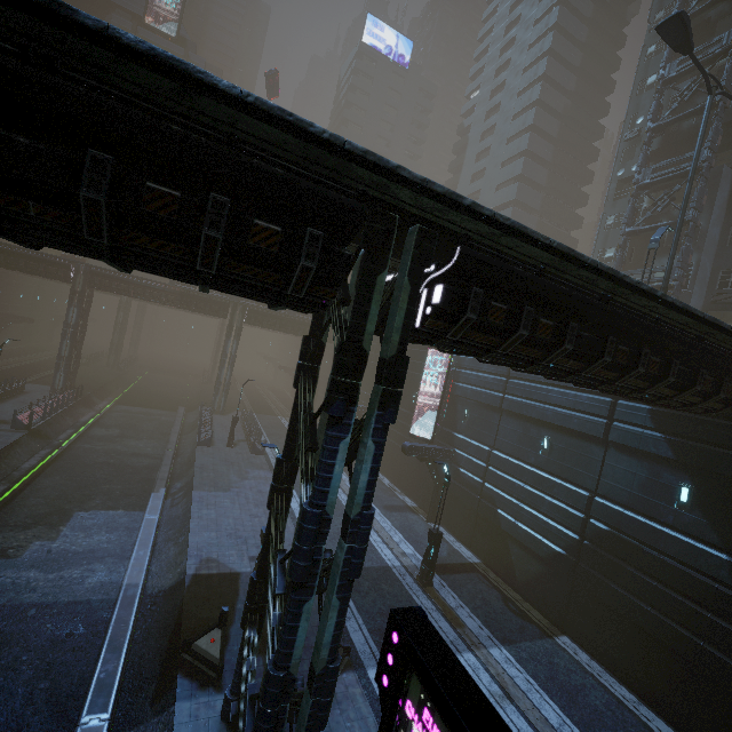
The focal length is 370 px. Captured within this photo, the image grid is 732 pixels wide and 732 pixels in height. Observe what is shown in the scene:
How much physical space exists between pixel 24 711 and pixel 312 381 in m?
11.1

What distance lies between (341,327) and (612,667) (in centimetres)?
1673

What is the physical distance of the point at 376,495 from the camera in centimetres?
2608

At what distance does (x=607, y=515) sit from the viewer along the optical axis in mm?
14570

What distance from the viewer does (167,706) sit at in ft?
30.7

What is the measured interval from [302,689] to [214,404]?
31953mm

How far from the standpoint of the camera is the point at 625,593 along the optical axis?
13570 millimetres

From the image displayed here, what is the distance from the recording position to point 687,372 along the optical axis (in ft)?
32.6

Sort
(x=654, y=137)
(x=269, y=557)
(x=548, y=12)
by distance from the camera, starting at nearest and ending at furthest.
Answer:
(x=269, y=557)
(x=654, y=137)
(x=548, y=12)

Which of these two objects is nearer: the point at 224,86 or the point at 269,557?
the point at 224,86

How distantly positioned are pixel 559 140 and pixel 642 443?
46.2 m

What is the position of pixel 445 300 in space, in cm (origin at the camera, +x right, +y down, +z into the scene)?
(143, -118, 659)

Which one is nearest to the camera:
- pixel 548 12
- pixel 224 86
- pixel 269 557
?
pixel 224 86

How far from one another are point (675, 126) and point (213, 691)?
42.1 metres

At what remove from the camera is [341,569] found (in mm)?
6770

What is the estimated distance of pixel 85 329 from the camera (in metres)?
35.6

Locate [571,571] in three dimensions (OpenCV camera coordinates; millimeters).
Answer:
(8677, 8677, 15469)

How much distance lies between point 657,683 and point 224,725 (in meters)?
13.9

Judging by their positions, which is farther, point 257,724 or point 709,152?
point 709,152

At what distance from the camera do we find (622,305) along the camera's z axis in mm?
8984

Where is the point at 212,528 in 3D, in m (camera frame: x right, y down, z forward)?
(-7.26, 7.69, 17.27)

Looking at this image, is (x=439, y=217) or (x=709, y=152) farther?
(x=709, y=152)

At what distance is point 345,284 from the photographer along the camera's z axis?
7.46 m
